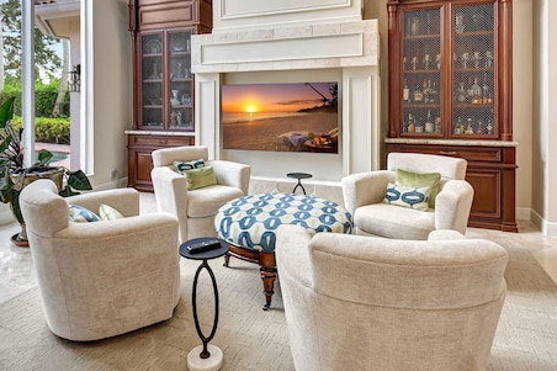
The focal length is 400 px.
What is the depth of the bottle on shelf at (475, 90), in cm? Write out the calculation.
Opposite edges: (474, 77), (475, 104)
Real size ≈ 28.3 cm
Size in pixels = √((475 − 474)² + (104 − 77)²) = 27 px
Depth = focal length × real size / size in pixels = 400 × 28.3 / 27 = 419.3 cm
